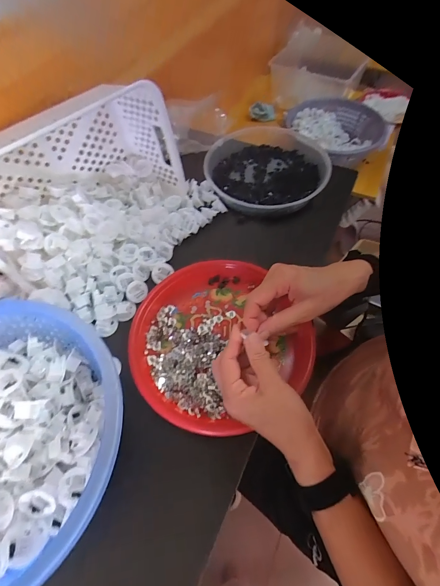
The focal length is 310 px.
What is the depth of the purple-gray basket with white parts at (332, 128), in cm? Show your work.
Opposite edges: (307, 100), (372, 153)
True size ≈ 25.6 cm
Size in the image = √((372 - 307)² + (153 - 100)²) = 84 px
Distance from the camera = focal length × true size / size in the image = 310 × 25.6 / 84 = 94.5 cm
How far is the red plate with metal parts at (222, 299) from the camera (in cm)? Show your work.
Opposite edges: (128, 348), (316, 348)
True size ≈ 25.6 cm
Size in the image = 316 - 128 = 188 px
Distance from the camera = focal length × true size / size in the image = 310 × 25.6 / 188 = 42.2 cm
